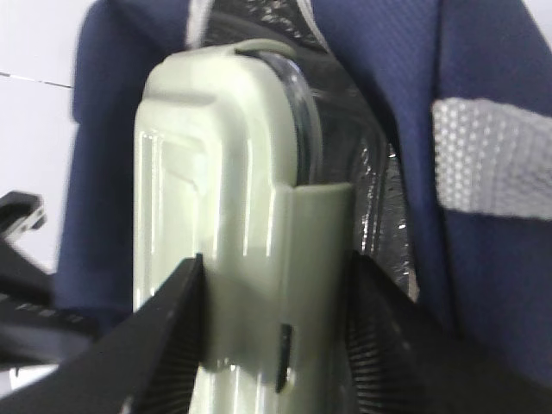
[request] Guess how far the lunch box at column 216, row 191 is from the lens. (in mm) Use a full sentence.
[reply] From where the picture was taken, the lunch box at column 216, row 191 is about 99 mm away.
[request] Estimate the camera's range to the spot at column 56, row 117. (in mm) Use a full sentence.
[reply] Measured from the camera, the spot at column 56, row 117 is 859 mm away.
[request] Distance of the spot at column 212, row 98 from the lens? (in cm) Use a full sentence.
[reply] The estimated depth of the spot at column 212, row 98 from the camera is 10.6 cm.
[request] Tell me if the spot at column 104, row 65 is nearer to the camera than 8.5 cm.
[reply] No
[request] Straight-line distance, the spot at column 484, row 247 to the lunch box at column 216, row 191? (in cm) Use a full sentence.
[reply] The straight-line distance between the spot at column 484, row 247 and the lunch box at column 216, row 191 is 5.8 cm.
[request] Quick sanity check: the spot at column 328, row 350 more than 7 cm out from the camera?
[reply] Yes
